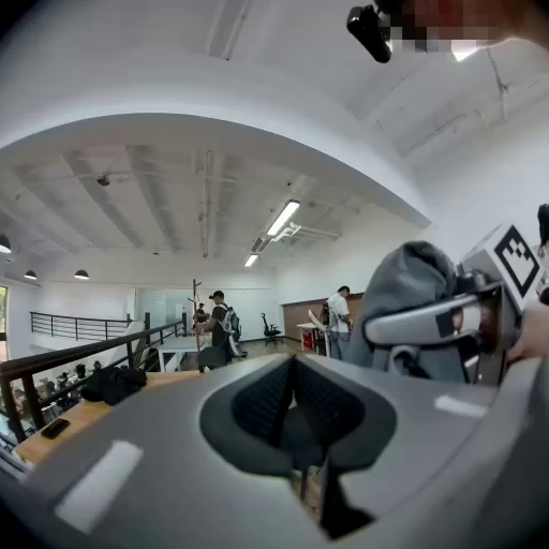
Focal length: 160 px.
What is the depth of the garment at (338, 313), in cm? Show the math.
Real size ~ 65.7 cm
Opposite edges: (336, 293), (341, 332)
Size in pixels = sqrt((341 - 336)**2 + (332 - 293)**2) = 39 px
Distance = focal length * real size / size in pixels = 160 * 65.7 / 39 = 269.5 cm
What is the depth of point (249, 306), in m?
6.171
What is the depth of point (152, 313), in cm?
528.5
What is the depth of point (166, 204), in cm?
296.0
